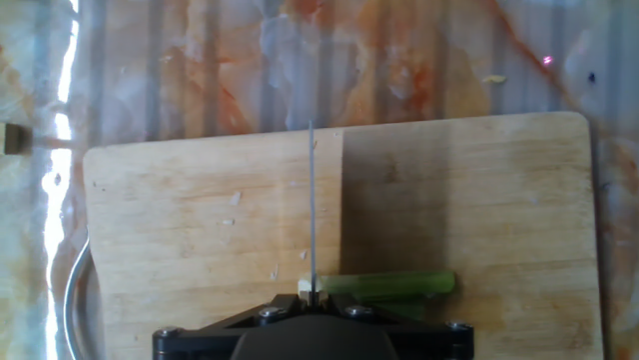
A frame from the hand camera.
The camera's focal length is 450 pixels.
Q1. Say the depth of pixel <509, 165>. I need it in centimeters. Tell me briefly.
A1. The depth of pixel <509, 165> is 29.2 centimeters.

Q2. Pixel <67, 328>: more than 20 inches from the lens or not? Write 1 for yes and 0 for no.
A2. 0

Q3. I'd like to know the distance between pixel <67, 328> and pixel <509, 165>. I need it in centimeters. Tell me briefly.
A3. As the crow flies, pixel <67, 328> to pixel <509, 165> is 31.8 centimeters.

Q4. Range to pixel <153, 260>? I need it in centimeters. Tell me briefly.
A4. The camera is separated from pixel <153, 260> by 29.6 centimeters.

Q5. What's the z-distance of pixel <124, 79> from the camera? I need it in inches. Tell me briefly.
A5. Pixel <124, 79> is at a depth of 12.3 inches.

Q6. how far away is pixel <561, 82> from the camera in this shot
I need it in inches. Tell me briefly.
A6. From the lens, pixel <561, 82> is about 12.2 inches away.

